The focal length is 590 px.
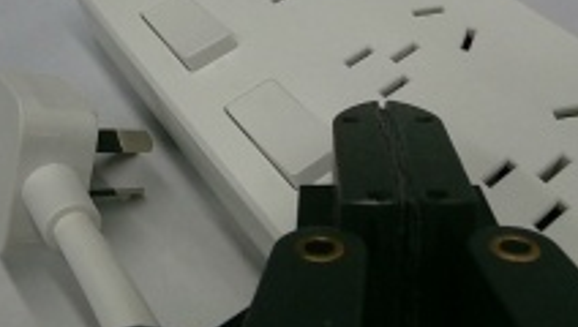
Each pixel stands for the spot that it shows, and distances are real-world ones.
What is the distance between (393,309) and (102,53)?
144mm

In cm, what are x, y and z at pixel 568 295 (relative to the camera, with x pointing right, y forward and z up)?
(2.8, 5.8, -1.3)

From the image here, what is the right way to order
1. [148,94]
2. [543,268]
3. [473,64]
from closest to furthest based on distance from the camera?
1. [543,268]
2. [473,64]
3. [148,94]

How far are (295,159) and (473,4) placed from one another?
63 millimetres

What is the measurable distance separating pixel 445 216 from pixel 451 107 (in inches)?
2.33

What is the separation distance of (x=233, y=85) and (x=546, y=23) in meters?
0.077

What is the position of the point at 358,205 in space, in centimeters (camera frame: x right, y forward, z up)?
(0.9, 7.4, -0.5)

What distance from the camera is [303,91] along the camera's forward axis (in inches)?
5.30

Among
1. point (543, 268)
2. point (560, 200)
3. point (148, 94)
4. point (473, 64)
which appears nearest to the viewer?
point (543, 268)

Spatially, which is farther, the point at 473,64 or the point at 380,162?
the point at 473,64

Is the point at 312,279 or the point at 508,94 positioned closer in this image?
the point at 312,279

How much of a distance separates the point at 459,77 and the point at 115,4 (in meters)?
0.095

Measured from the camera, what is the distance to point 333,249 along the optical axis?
6.9 centimetres

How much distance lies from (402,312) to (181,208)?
0.086 metres

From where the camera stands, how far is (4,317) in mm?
141

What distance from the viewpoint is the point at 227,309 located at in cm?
13.2

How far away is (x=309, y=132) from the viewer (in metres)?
0.127

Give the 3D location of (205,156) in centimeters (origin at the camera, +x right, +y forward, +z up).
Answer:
(-1.8, 13.1, 0.2)

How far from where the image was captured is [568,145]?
0.117 m

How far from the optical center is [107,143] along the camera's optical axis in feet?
0.467

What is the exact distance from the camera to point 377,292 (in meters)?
0.075

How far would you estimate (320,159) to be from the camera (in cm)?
12.2

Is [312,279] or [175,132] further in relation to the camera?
[175,132]
